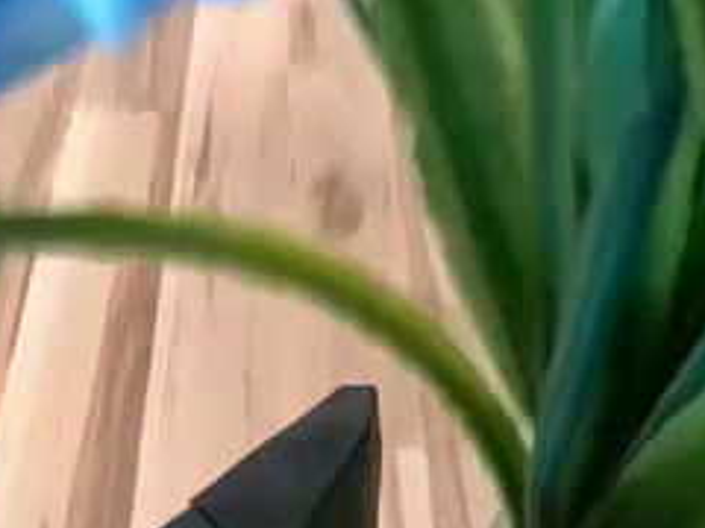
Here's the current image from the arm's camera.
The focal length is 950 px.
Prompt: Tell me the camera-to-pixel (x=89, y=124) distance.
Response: ~16.1 inches

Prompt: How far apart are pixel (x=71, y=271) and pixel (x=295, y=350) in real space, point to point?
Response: ~3.4 inches

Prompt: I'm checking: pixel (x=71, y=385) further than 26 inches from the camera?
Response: nope

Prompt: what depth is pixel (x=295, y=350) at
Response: ~13.2 inches

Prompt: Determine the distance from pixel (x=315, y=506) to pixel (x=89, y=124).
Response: ~14.1 inches

